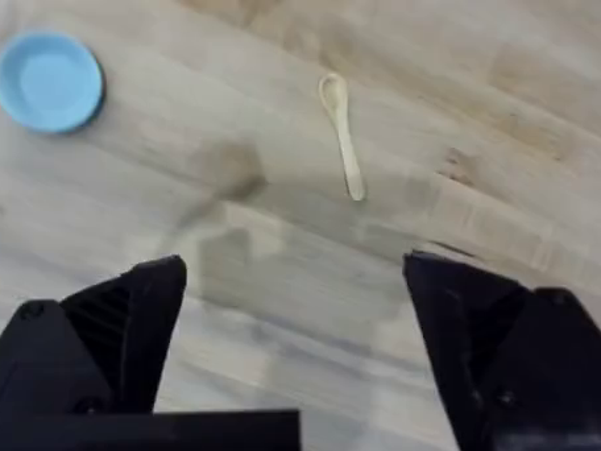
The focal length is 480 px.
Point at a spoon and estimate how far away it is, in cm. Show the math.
Position in the image: (334, 85)
Edge pixels: (330, 73), (352, 199)
Apparent size = √((352 − 330)² + (199 − 73)²) = 128 px
Real size ≈ 11.0 cm
Depth = focal length × real size ÷ apparent size = 480 × 11.0 ÷ 128 = 41.2 cm
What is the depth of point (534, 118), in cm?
44.5
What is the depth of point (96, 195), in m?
0.396
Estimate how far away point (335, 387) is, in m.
0.438
